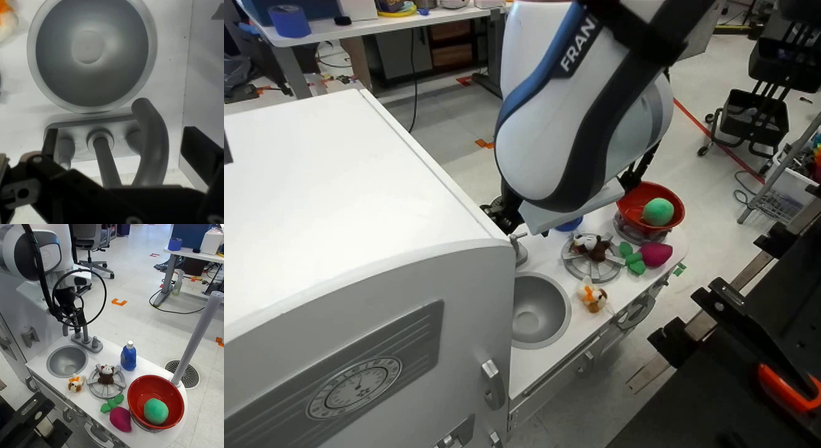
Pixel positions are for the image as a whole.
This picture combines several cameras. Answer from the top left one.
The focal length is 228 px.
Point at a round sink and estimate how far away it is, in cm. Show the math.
Position in the image: (87, 84)
Edges: (27, 56), (156, 56)
Span in pixels = 156 - 27 = 129 px
Real span ≈ 16.3 cm
Distance = focal length · real span / span in pixels = 228 · 16.3 / 129 = 28.8 cm
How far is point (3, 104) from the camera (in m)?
0.30
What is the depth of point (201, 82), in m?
0.28
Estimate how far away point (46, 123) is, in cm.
31.6
